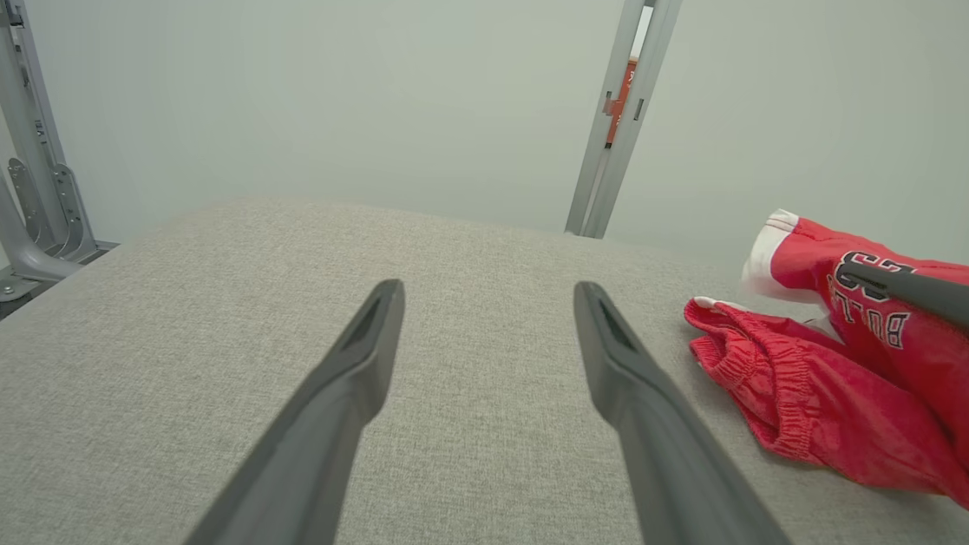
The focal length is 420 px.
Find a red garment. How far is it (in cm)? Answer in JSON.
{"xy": [886, 405], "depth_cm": 22.5}
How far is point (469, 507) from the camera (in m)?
0.208
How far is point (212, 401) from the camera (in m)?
0.237
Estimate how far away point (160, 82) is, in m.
0.730
